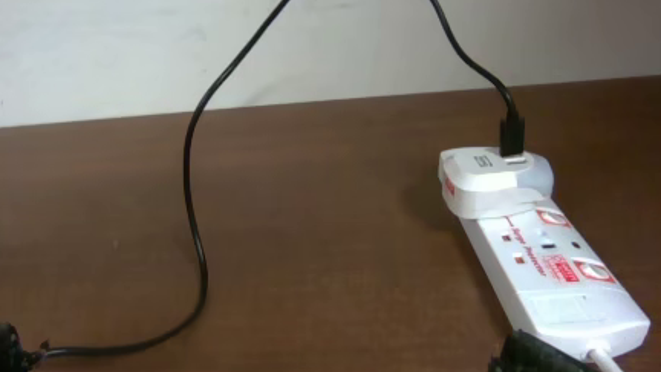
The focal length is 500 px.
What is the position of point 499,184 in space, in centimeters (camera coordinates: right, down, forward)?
(11.3, -0.1, 35.6)

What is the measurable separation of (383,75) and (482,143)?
0.522 feet

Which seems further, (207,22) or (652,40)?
(652,40)

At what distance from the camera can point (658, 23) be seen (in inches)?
24.30

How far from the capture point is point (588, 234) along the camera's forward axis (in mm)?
392

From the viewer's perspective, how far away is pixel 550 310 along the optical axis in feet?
0.967

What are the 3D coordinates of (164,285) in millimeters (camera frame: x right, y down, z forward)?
(-120, 72, 347)

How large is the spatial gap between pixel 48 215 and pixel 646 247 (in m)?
0.478

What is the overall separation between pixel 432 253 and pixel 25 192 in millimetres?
386

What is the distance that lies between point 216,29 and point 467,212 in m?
0.360

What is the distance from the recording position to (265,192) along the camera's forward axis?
1.472 ft

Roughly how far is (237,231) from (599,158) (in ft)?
1.102

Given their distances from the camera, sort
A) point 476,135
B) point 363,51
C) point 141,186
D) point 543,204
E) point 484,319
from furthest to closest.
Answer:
1. point 363,51
2. point 476,135
3. point 141,186
4. point 543,204
5. point 484,319

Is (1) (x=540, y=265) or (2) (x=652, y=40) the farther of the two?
(2) (x=652, y=40)

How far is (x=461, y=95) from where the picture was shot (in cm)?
61.6

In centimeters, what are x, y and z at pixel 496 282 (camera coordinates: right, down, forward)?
(10.4, 6.1, 33.4)

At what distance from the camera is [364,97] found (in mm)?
623

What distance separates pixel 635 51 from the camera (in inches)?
24.93

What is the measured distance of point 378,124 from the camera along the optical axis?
55.9 cm

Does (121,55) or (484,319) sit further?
(121,55)

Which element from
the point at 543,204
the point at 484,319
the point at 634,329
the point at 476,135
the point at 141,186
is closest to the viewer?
the point at 634,329

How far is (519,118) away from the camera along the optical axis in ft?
1.173

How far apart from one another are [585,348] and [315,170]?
0.866 feet
